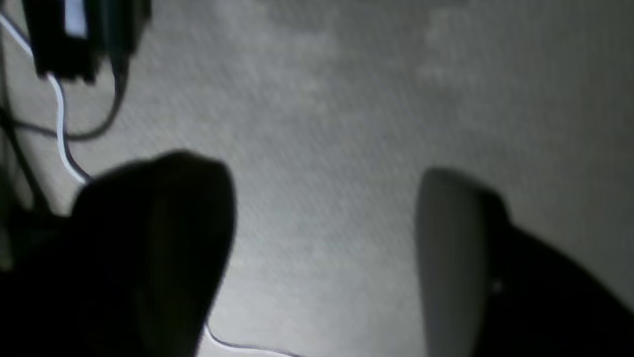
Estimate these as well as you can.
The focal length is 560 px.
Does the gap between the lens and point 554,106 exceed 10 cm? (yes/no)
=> yes
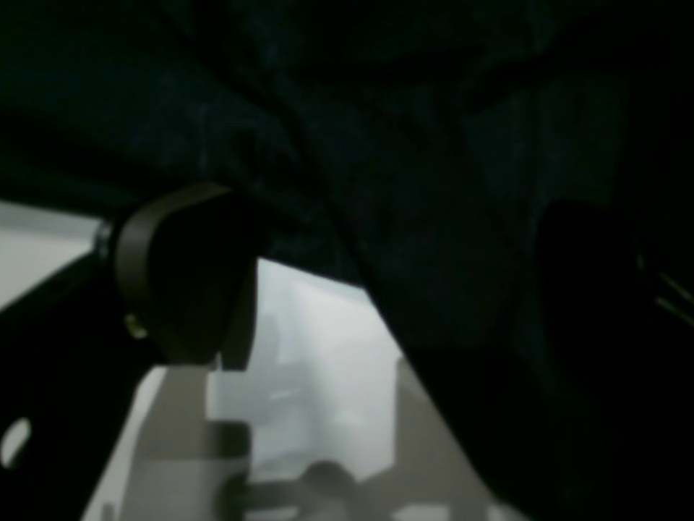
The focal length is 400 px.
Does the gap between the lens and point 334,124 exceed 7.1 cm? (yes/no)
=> yes
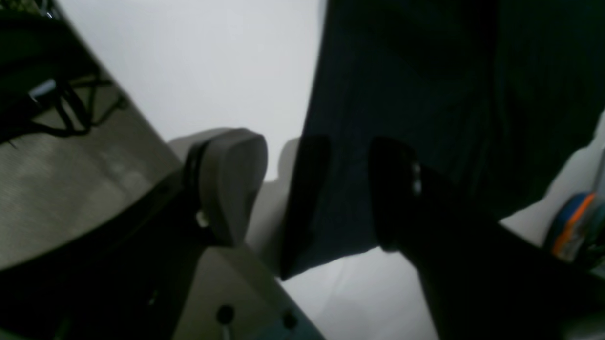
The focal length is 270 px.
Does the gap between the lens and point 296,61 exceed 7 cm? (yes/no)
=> yes
